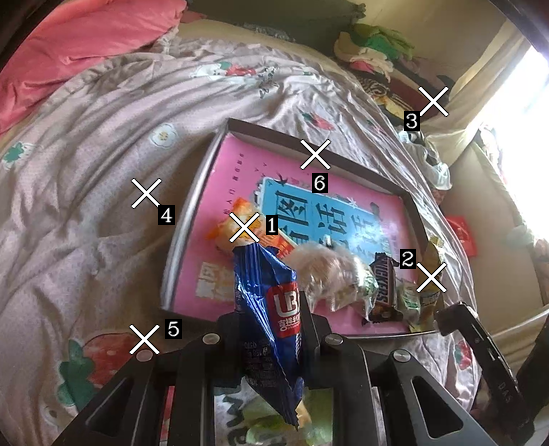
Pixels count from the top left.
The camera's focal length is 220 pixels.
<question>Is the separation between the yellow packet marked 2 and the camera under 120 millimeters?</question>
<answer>No.</answer>
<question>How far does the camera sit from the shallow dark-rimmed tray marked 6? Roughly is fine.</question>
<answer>286 millimeters.</answer>
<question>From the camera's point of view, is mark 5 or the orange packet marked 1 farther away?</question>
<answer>The orange packet marked 1.</answer>
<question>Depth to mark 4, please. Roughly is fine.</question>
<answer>175 millimeters.</answer>
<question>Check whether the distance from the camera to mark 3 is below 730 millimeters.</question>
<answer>No.</answer>
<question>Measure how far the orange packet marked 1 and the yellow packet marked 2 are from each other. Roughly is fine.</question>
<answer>212 millimeters.</answer>
